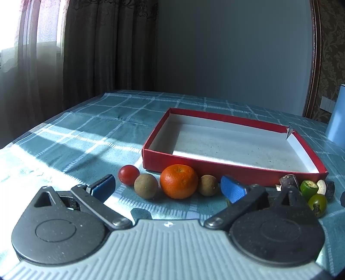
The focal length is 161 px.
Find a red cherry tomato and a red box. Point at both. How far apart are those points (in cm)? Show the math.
Red cherry tomato: pixel (129, 175), depth ≈ 18.5 cm
Red box: pixel (235, 171), depth ≈ 19.2 cm
Offset across the image ≈ 13.4 cm
Depth offset = 19.2 - 18.5 = 0.7 cm
Distance = sqrt(offset across the image^2 + depth offset^2) = sqrt(13.4^2 + 0.7^2) = 13.4 cm
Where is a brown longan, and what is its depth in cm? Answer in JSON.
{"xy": [146, 185], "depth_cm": 16.6}
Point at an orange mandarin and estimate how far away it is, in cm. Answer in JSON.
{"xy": [179, 181], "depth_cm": 16.7}
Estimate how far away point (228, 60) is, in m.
1.030
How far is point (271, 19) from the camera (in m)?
0.737
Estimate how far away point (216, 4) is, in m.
0.874
